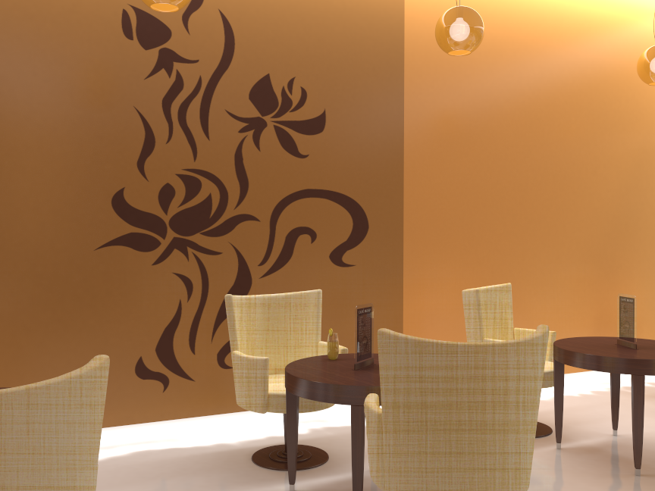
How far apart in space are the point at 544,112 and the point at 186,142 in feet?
11.0

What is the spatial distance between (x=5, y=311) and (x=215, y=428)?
163cm

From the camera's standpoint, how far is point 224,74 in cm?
478

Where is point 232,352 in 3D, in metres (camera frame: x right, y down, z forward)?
(-0.58, 0.65, 4.08)

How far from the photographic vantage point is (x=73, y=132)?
434cm

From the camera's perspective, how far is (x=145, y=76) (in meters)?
4.54

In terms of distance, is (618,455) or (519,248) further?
(519,248)

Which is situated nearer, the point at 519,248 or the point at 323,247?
the point at 323,247

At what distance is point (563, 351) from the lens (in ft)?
13.8

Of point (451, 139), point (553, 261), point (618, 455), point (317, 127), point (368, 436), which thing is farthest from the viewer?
point (553, 261)

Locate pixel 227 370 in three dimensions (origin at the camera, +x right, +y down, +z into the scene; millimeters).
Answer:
(-714, 893, 4832)

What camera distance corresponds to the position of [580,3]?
631 centimetres

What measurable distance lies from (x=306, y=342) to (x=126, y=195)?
1558mm

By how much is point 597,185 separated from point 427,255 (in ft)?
6.74

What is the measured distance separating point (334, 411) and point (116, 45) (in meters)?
3.12

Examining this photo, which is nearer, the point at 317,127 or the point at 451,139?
the point at 317,127

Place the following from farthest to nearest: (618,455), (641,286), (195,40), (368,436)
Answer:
1. (641,286)
2. (195,40)
3. (618,455)
4. (368,436)

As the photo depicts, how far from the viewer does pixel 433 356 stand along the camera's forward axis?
8.22 feet

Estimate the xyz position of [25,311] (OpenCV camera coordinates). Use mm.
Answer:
(-1902, 417, 4238)

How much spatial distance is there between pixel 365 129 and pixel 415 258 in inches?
44.2

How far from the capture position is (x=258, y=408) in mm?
3904

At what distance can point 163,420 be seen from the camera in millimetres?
4633

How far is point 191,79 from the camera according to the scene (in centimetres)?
468
